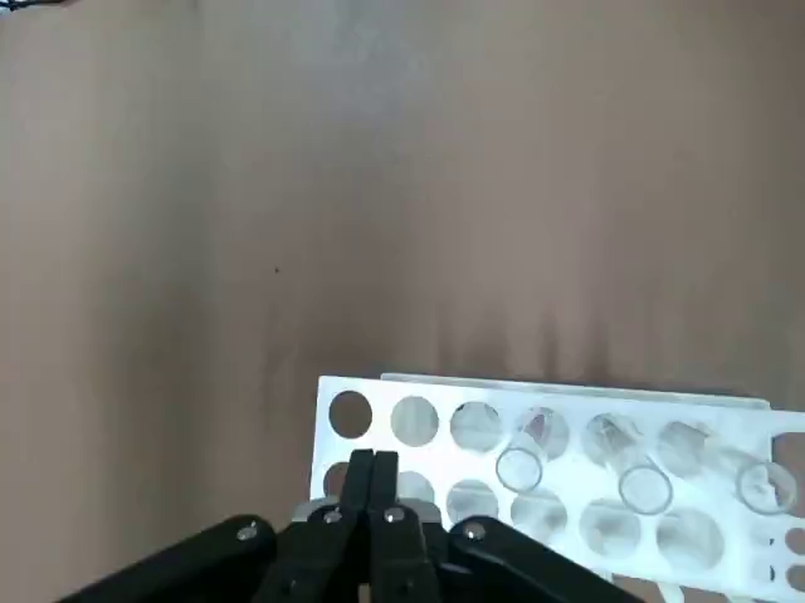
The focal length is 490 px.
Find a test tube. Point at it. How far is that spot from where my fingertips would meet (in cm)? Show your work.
Where the fingertips would meet: pixel (377, 474), depth ~ 15.6 cm
Test tube: pixel (644, 486), depth ~ 20.5 cm
Forward = object depth - fingertip depth = 20.5 - 15.6 = 4.9 cm
Right of the fingertips ~ 11.1 cm
Down from the fingertips ~ 2.3 cm
Total distance = sqrt(forward**2 + right**2 + down**2) = sqrt(4.9**2 + 11.1**2 + 2.3**2) = 12.3 cm
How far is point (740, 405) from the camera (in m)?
0.262
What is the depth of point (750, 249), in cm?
27.2
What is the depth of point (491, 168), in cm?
32.4
